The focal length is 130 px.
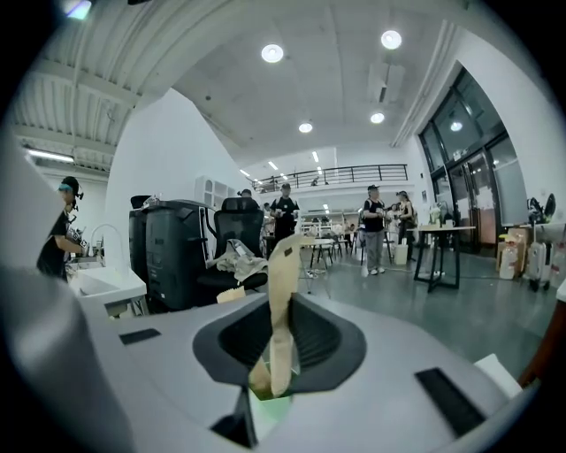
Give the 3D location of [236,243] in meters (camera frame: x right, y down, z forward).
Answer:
(-0.453, 0.159, 1.197)

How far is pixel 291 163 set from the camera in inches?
240.41

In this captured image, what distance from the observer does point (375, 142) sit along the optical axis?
4635mm

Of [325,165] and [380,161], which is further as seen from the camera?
[325,165]

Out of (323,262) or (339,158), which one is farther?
(339,158)

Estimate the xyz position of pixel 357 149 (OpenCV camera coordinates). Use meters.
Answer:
(3.184, -3.373, 4.966)

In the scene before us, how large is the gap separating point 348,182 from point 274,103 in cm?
419.9

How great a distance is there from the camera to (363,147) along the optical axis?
4.84 m

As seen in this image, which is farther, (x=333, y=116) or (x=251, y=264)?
(x=333, y=116)

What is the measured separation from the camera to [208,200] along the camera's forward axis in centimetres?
240.9

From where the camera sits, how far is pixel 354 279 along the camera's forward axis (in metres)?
1.87

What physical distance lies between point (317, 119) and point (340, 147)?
1666 mm

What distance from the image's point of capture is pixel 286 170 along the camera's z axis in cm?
652.3

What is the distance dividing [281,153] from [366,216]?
549.5 centimetres

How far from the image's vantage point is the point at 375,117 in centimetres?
341.3

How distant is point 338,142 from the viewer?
5167mm

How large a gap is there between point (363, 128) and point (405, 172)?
249.7 centimetres

